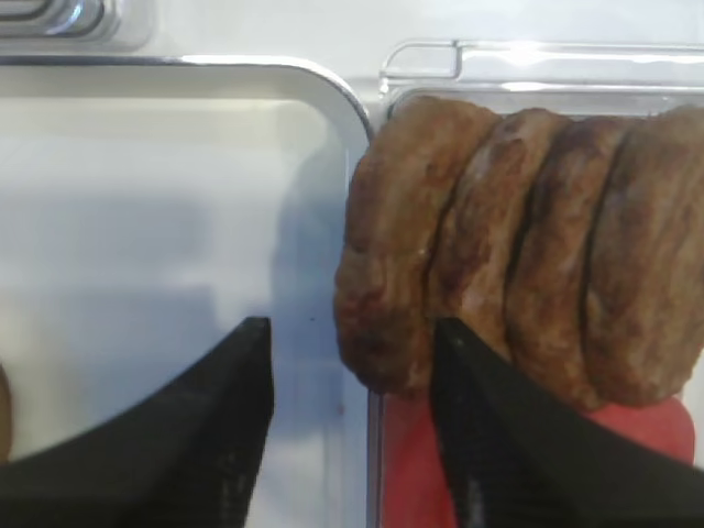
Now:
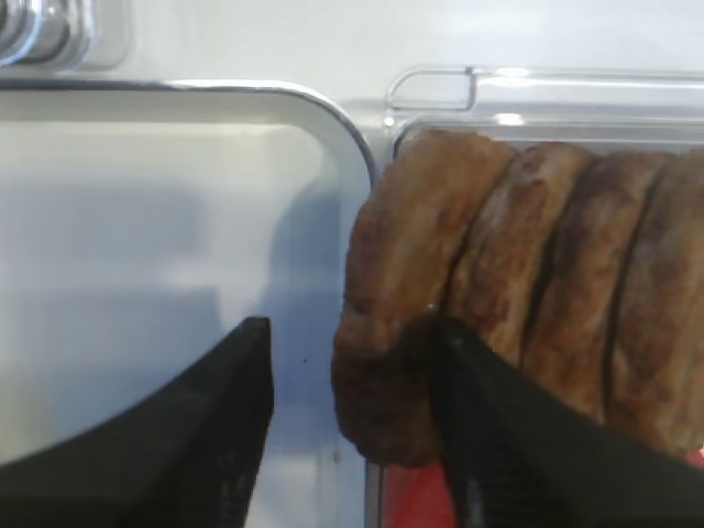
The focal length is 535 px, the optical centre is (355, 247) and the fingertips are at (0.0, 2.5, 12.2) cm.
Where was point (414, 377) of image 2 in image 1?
[406, 311]
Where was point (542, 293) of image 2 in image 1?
[522, 240]
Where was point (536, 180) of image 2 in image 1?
[515, 139]
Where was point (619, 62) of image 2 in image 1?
[596, 36]
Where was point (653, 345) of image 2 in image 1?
[622, 285]
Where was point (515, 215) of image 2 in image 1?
[496, 169]
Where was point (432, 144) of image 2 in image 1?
[422, 105]
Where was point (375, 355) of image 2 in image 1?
[371, 288]
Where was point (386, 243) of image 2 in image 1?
[380, 189]
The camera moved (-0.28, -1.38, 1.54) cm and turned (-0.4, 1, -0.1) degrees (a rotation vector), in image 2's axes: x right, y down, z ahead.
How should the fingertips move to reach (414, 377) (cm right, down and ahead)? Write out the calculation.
Match in image 1: (406, 311)
Lens distortion: small
With the camera's turn undone = (406, 311) rotated by (0.4, -1, 0.1) degrees = (396, 307)
Disparity in y = 307 - 377 = -70 px
Pixels from centre = 307 - 247 = 60 px
Depth = (focal length × move down - pixels from centre × move ahead) / disparity = (535 × (-1.38) - 60 × 1.54) / (-70) = (-738.3 - 92.4) / (-70) = -830.7 / (-70) = 11.9 cm
Right of the camera = (x - centre x) × depth / focal length = (414 - 355) × 11.9 / 535 = 1.3 cm
Down from the camera = (y - centre y) × depth / focal length = (377 - 247) × 11.9 / 535 = 2.9 cm
Offset = (right, down, depth) - fingertips = (1.3, 2.9, 11.9) - (0.0, 2.5, 12.2) = (1.3, 0.4, -0.3) cm
Between the fingers? yes
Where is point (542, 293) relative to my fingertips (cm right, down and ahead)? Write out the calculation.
Match in image 1: (522, 240)
Lens distortion: small
With the camera's turn undone = (522, 240) rotated by (0.4, -1, 0.1) degrees = (512, 237)
Disparity in y = 237 - 293 = -56 px
Pixels from centre = 237 - 247 = -10 px
Depth = (focal length × move down - pixels from centre × move ahead) / disparity = (535 × (-1.38) - (-10) × 1.54) / (-56) = (-738.3 - (-15.4)) / (-56) = -722.9 / (-56) = 12.9 cm
Right of the camera = (x - centre x) × depth / focal length = (542 - 355) × 12.9 / 535 = 4.5 cm
Down from the camera = (y - centre y) × depth / focal length = (293 - 247) × 12.9 / 535 = 1.1 cm
Offset = (right, down, depth) - fingertips = (4.5, 1.1, 12.9) - (0.0, 2.5, 12.2) = (4.5, -1.4, 0.7) cm
Between the fingers? maybe
